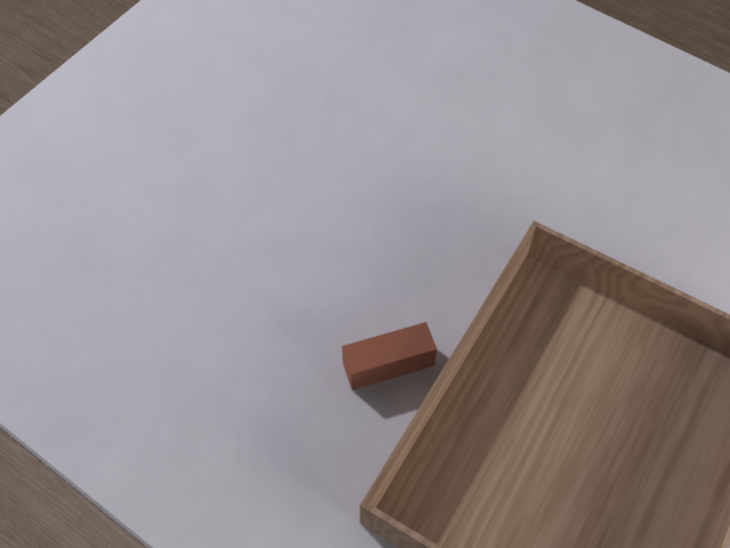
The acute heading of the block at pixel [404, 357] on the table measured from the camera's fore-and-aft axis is 72°.
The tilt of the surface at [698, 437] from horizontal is 0°.
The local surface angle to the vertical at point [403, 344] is 90°.
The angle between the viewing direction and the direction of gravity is 30°.
